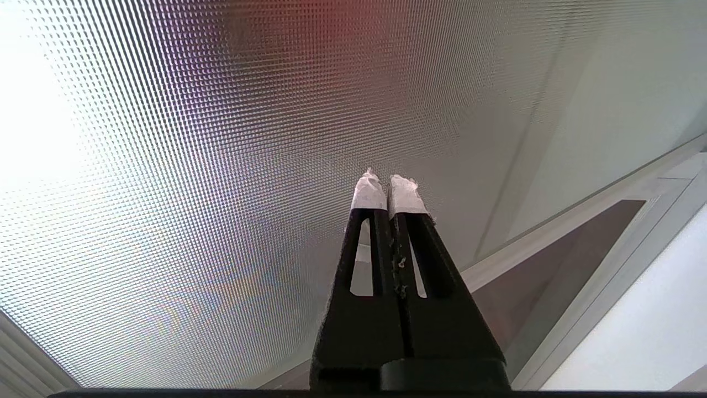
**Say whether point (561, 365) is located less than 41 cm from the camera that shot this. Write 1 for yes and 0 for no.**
0

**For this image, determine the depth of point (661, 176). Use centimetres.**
39.8 cm

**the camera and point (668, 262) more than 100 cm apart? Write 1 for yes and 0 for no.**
0

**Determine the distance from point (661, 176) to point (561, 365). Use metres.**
0.460 m

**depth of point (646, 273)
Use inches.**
19.9 in

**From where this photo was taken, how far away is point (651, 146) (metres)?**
0.390 m

